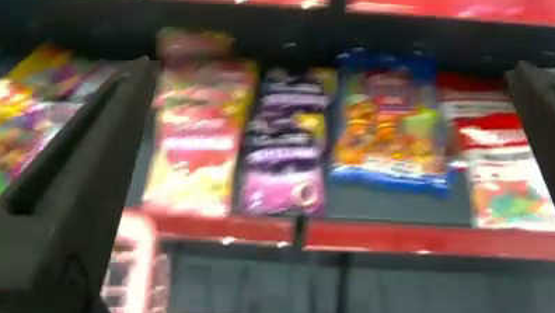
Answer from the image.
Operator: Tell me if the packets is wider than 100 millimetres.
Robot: yes
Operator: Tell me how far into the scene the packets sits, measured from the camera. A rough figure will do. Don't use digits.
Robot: six hundred sixty-one millimetres
